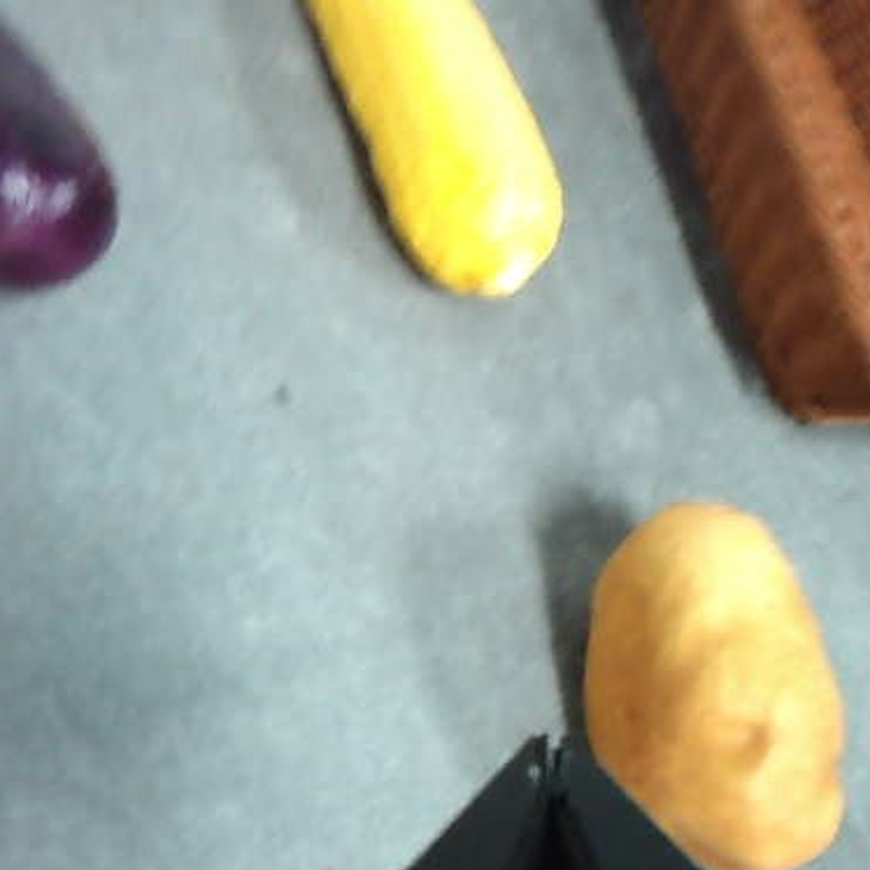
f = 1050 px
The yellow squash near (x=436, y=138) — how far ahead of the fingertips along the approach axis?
18.0 centimetres

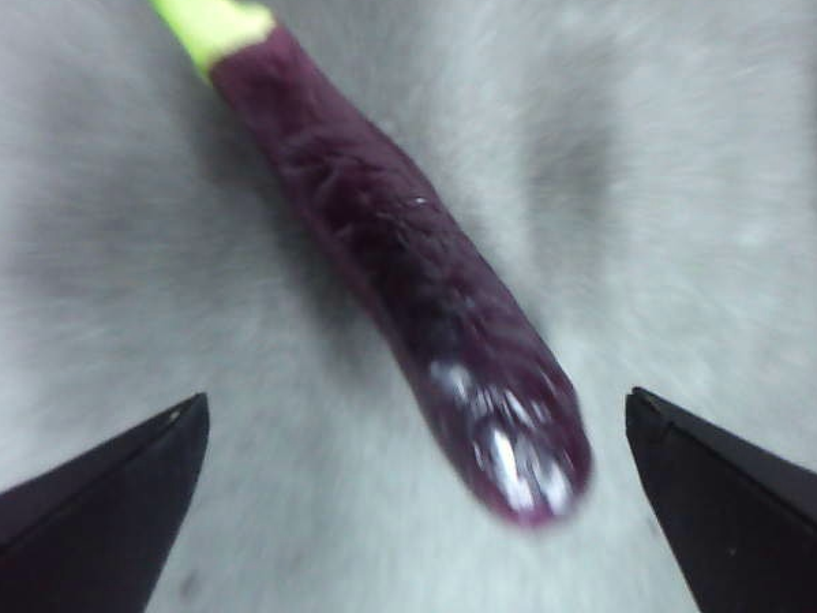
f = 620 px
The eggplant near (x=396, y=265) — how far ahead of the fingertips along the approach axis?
4.0 centimetres

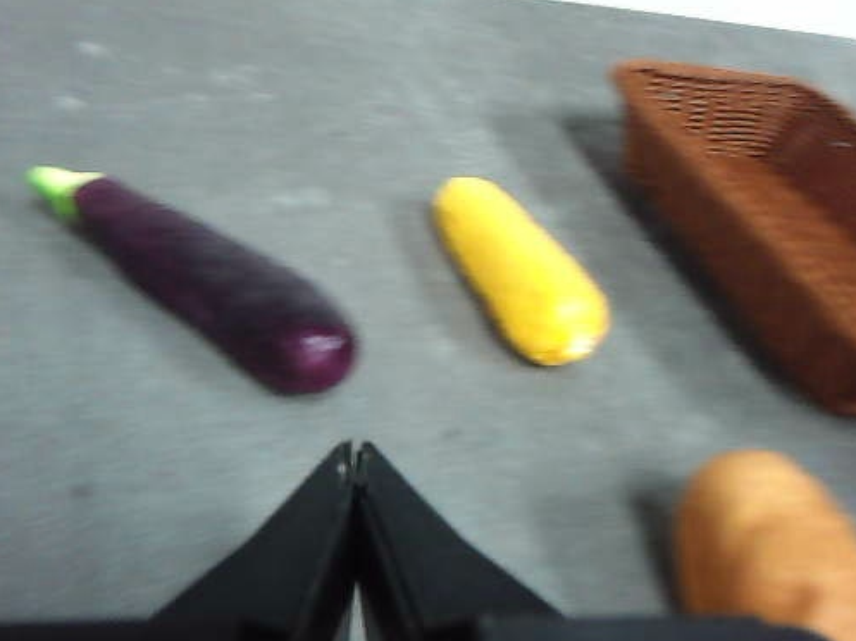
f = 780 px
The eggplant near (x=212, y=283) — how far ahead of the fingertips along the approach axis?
18.8 centimetres

